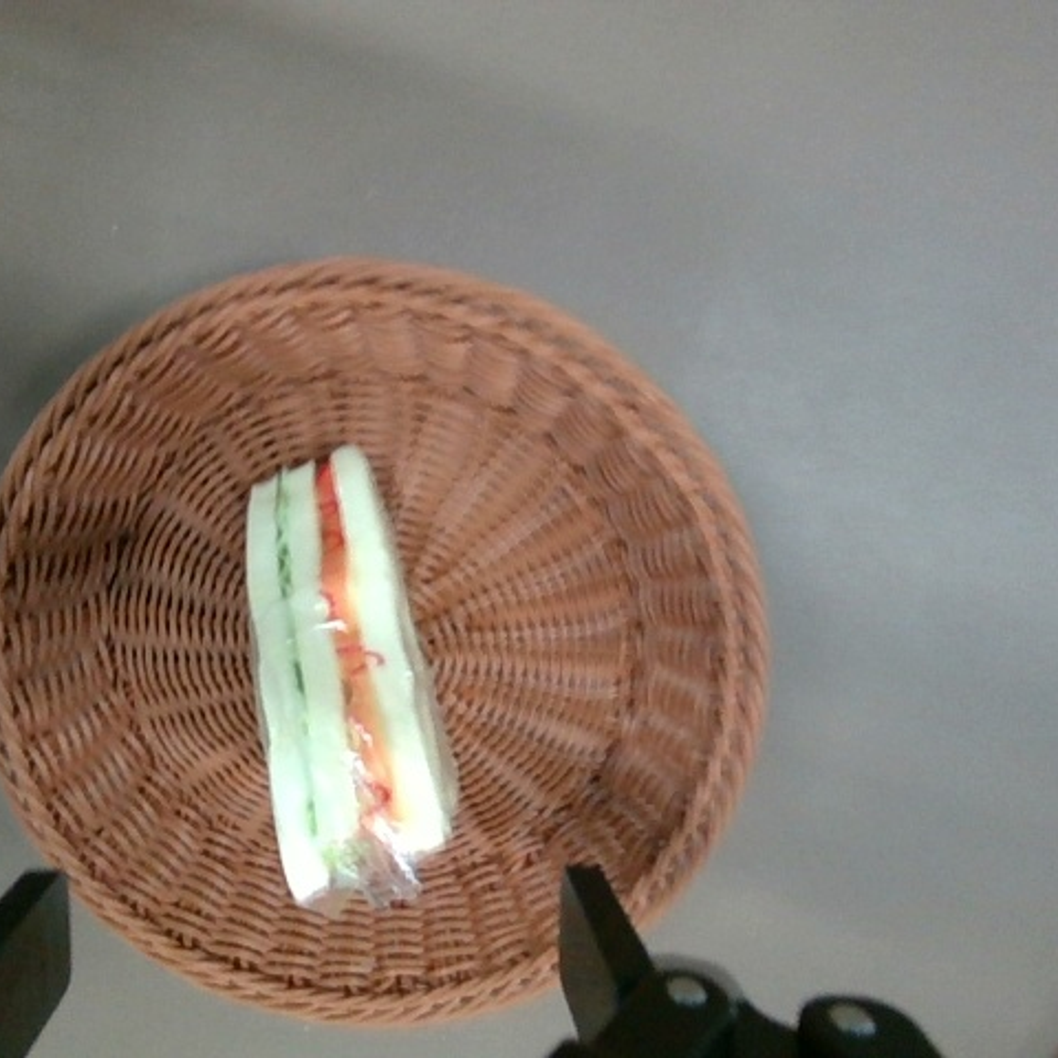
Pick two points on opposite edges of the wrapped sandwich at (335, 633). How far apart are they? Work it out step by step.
Actual span ≈ 15.6 cm
Opposite edges: (305, 464), (383, 905)
Apparent span = √((383 - 305)² + (905 - 464)²) = 448 px
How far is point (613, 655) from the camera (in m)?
0.351
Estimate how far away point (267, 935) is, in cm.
35.6
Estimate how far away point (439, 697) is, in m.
0.353
